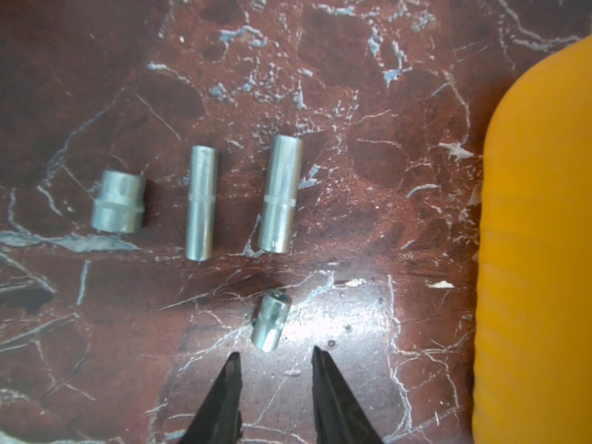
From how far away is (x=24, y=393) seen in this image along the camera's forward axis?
11.3cm

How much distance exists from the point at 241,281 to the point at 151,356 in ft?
0.191

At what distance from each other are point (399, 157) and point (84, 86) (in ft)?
0.485

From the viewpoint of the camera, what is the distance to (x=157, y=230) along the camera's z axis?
11.4cm

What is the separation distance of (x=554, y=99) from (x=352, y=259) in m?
0.092

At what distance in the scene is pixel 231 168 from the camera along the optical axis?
116mm

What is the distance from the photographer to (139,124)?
0.106 metres

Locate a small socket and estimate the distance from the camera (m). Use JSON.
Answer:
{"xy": [270, 325], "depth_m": 0.116}

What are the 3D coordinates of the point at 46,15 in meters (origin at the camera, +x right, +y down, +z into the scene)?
(-0.103, -0.080, 0.095)

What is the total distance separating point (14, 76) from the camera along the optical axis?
0.095 m

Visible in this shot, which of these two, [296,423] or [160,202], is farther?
[296,423]

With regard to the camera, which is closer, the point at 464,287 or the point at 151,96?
the point at 151,96

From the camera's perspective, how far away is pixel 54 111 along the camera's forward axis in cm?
10.0

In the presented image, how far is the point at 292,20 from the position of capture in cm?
11.1

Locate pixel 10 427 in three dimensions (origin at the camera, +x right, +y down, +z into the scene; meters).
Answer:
(-0.144, 0.097, 0.114)

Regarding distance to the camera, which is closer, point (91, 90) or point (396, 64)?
point (91, 90)

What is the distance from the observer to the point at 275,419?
13.8 centimetres

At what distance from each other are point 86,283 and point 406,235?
0.527 ft
